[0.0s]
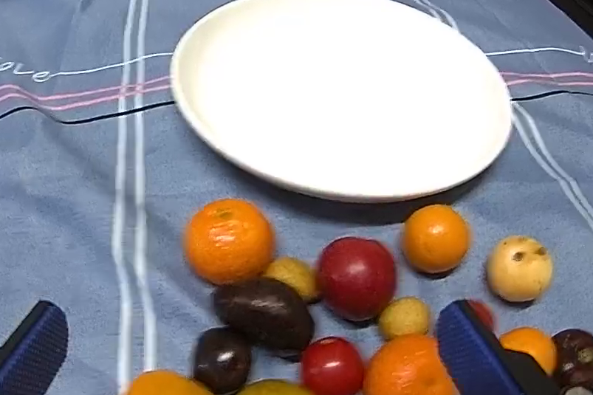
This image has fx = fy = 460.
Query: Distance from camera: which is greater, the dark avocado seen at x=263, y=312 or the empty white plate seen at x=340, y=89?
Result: empty white plate
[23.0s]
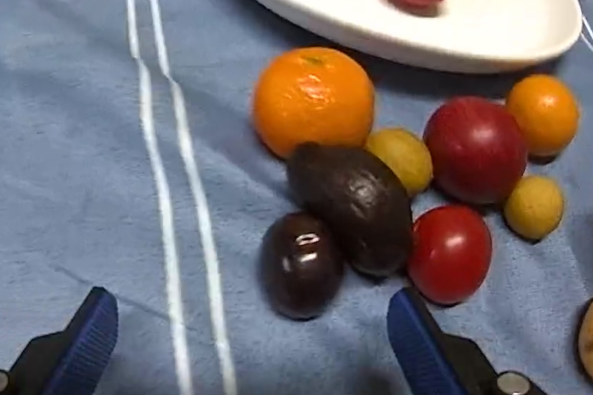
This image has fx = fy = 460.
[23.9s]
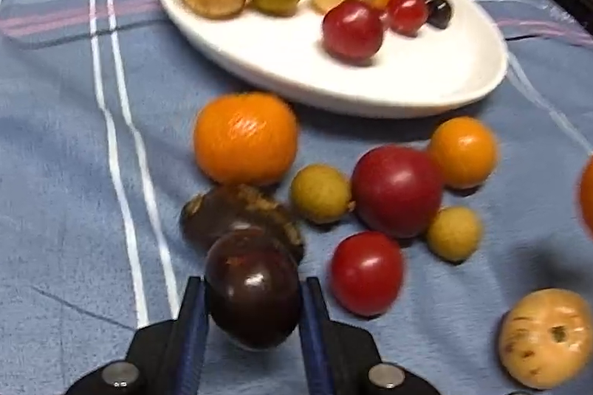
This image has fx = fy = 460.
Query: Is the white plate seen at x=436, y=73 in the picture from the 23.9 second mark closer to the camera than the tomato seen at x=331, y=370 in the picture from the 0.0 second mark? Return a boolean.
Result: false
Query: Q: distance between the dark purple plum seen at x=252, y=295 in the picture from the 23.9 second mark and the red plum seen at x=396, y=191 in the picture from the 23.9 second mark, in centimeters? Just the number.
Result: 9.8
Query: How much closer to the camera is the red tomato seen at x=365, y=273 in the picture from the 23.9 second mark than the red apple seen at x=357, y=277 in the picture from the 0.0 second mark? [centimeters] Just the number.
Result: 4.3
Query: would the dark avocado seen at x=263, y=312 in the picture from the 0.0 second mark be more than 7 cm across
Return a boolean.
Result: false
